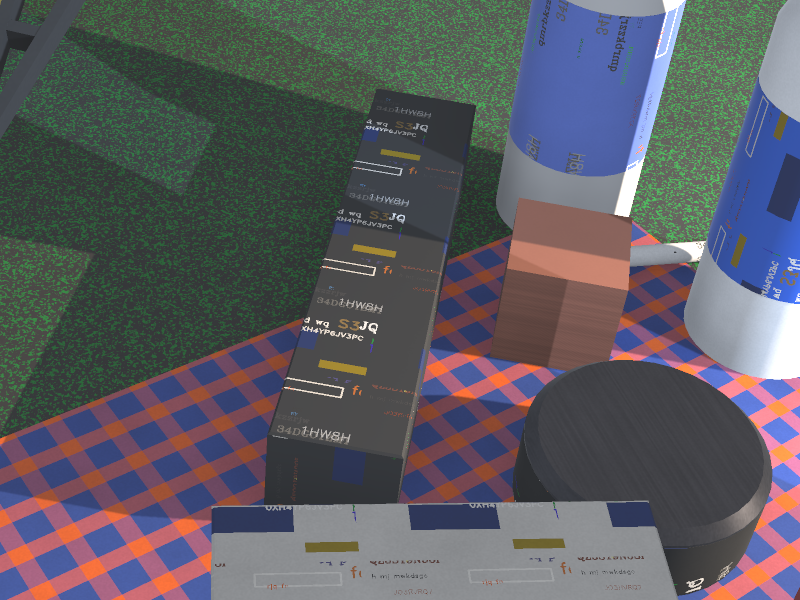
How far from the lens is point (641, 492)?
43.7 cm

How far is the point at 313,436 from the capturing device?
0.438 metres

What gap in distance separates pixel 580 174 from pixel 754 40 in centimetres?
24.1

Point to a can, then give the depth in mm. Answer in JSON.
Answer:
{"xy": [651, 458], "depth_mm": 449}

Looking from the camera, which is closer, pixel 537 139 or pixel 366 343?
pixel 366 343

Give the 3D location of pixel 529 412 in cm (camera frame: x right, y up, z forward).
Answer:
(4.5, -3.9, 46.5)

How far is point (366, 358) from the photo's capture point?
46.8cm

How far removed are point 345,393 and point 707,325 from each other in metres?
0.166

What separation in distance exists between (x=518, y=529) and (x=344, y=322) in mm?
128

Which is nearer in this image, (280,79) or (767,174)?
(767,174)

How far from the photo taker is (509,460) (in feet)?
1.607

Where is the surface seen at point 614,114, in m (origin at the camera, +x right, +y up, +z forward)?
(0.086, 0.074, 0.541)

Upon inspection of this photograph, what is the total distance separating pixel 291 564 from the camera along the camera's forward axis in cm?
36.2

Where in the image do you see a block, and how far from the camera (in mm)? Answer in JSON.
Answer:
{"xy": [562, 286], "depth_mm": 502}

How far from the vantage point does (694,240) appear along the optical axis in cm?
60.3

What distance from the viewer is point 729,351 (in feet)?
1.754

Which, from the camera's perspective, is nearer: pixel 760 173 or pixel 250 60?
pixel 760 173

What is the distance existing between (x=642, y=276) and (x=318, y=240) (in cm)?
14.0

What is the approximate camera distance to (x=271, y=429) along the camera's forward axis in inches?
17.25
